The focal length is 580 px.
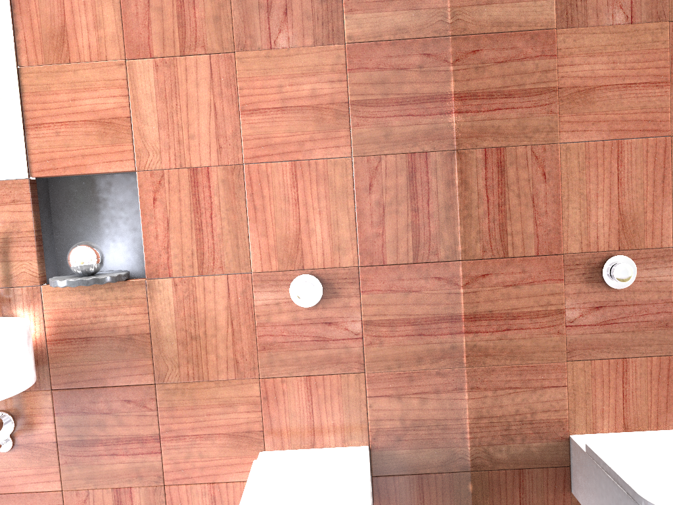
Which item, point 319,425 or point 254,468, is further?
point 319,425

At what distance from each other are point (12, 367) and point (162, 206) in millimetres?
576

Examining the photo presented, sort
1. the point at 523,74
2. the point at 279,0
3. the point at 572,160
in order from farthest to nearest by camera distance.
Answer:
the point at 279,0 → the point at 523,74 → the point at 572,160

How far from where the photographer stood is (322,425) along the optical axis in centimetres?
175

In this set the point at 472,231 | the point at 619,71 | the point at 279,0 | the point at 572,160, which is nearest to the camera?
the point at 619,71

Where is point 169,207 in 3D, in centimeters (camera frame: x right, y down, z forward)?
(-49, -13, 171)

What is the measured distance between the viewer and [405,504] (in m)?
1.76

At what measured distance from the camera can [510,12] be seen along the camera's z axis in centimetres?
106

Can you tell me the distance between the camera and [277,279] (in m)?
1.71

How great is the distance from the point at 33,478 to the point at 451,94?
1.70m

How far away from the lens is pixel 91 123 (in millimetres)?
1692

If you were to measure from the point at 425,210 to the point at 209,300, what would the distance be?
686 millimetres

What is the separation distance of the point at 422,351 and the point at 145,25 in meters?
1.23

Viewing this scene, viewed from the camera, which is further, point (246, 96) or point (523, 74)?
point (246, 96)

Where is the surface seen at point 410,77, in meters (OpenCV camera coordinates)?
(0.21, -0.50, 1.65)

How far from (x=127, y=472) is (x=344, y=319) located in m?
0.82

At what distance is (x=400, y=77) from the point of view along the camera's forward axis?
1650mm

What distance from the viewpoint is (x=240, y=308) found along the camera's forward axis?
5.67 ft

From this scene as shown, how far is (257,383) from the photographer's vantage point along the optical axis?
5.73 feet

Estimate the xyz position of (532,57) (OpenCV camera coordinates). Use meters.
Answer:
(0.32, -0.32, 0.96)

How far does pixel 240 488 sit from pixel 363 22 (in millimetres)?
1419

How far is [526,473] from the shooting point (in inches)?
44.8
